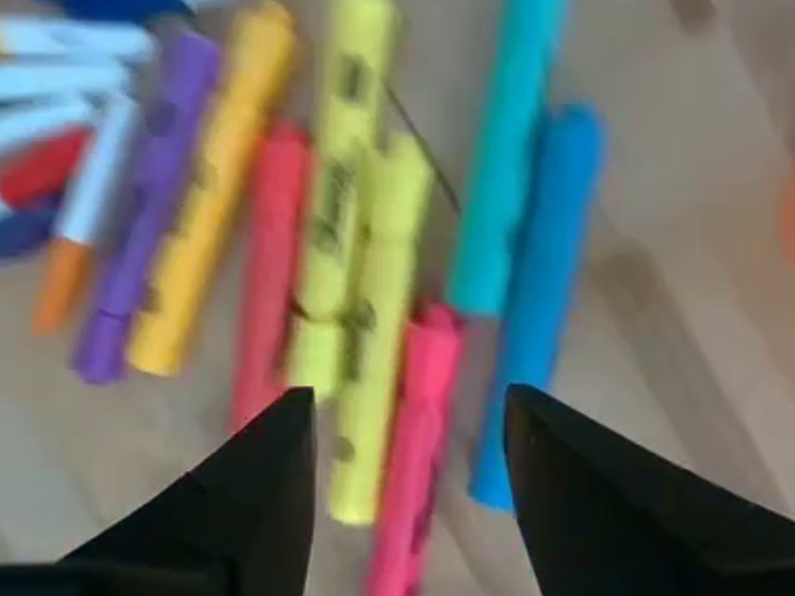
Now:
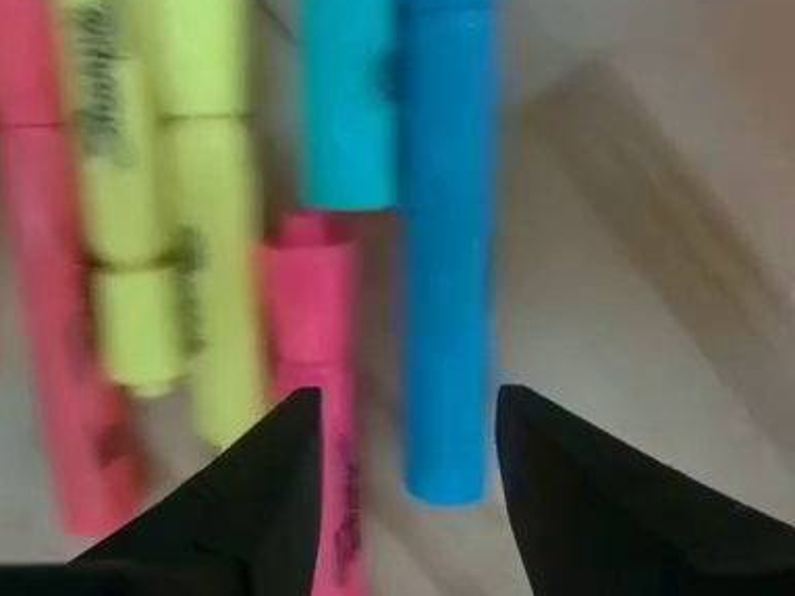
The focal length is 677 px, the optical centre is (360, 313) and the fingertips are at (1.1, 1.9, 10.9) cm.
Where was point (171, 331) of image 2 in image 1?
[338, 366]
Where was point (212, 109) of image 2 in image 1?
[401, 236]
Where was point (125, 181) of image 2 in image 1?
[332, 266]
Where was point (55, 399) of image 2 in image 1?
[245, 397]
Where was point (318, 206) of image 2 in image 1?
[453, 306]
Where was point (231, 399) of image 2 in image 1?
[368, 417]
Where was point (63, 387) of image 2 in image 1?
[254, 391]
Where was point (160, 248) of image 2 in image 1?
[344, 311]
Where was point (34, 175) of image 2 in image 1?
[274, 252]
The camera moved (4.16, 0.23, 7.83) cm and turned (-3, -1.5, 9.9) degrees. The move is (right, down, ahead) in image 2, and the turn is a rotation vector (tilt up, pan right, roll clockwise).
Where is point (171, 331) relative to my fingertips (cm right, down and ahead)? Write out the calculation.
In image 1: (338, 366)
Lens distortion: small
Corrected for the turn = (338, 366) rotated by (3, 1.5, -9.9) degrees = (362, 332)
Disparity in x = 362 - 171 = 191 px
Pixels from centre = 362 - 360 = 2 px
Depth = (focal length * move right - pixels from centre * move ahead) / disparity = (677 * 4.16 - 2 * 7.83) / 191 = (2816.32 - 15.66) / 191 = 2800.66 / 191 = 14.7 cm
Right of the camera = (x - centre x) * depth / focal length = (171 - 360) * 14.7 / 677 = -4.1 cm
Down from the camera = (y - centre y) * depth / focal length = (331 - 313) * 14.7 / 677 = 0.4 cm
Offset = (right, down, depth) - fingertips = (-4.1, 0.4, 14.7) - (1.1, 1.9, 10.9) = (-5.2, -1.5, 3.8) cm
Would closing now pinch that exact spot? no
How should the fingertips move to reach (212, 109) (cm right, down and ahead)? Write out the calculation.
In image 1: (401, 236)
Lens distortion: small
Corrected for the turn = (401, 236) rotated by (3, 1.5, -9.9) degrees = (402, 192)
Disparity in x = 402 - 212 = 190 px
Pixels from centre = 402 - 360 = 42 px
Depth = (focal length * move right - pixels from centre * move ahead) / disparity = (677 * 4.16 - 42 * 7.83) / 190 = (2816.32 - 328.86) / 190 = 2487.46 / 190 = 13.1 cm
Right of the camera = (x - centre x) * depth / focal length = (212 - 360) * 13.1 / 677 = -2.9 cm
Down from the camera = (y - centre y) * depth / focal length = (109 - 313) * 13.1 / 677 = -3.9 cm
Offset = (right, down, depth) - fingertips = (-2.9, -3.9, 13.1) - (1.1, 1.9, 10.9) = (-4.0, -5.8, 2.2) cm
Would closing now pinch that exact spot? no
